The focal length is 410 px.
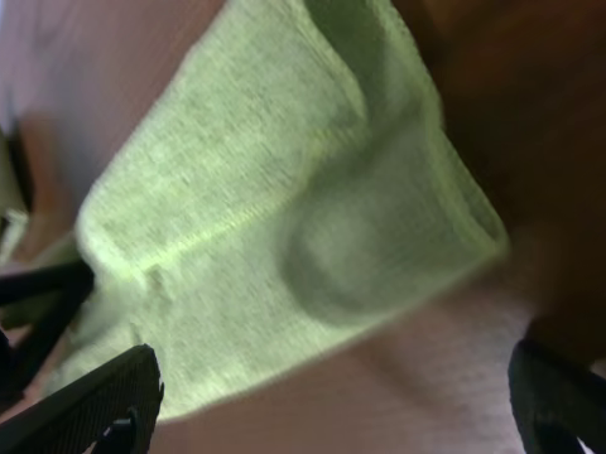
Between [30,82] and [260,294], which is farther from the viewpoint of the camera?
[30,82]

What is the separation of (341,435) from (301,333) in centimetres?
3.8

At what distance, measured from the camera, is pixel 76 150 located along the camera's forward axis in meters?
0.29

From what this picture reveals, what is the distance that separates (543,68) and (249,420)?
16.0 cm

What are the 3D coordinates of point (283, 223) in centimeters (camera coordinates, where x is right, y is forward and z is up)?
(-0.6, 13.1, 0.1)

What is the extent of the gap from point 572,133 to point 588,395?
0.05 m

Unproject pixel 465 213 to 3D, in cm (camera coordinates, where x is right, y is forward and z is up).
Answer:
(3.8, 9.4, 0.3)

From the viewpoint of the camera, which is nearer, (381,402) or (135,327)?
(381,402)

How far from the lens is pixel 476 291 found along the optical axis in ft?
0.33

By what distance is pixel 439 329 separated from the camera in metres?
0.11

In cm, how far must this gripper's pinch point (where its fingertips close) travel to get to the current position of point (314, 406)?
5.5

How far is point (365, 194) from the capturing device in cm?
11.2

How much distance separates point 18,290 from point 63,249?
47mm

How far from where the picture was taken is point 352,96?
11.0 cm

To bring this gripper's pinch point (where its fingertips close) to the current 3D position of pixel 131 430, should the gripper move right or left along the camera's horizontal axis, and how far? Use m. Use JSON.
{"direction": "left", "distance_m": 0.042}

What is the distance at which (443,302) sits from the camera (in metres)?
0.11

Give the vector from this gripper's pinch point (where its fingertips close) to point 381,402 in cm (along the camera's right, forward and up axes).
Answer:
(1.8, 2.7, -1.9)

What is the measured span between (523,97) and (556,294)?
0.04 meters

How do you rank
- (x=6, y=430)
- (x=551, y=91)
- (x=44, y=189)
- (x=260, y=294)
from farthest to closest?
(x=44, y=189) → (x=260, y=294) → (x=551, y=91) → (x=6, y=430)

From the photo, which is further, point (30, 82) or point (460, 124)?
point (30, 82)

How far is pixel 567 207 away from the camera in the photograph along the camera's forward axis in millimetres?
84

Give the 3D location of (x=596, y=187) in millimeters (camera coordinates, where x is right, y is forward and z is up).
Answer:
(60, 80, 8)

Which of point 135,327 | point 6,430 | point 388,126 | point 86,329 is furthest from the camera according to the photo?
point 86,329

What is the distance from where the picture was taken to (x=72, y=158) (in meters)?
0.29

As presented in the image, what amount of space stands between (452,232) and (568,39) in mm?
48

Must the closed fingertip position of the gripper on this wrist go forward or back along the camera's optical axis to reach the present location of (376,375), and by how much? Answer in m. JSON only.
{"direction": "forward", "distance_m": 0.028}

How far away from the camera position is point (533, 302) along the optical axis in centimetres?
9.0
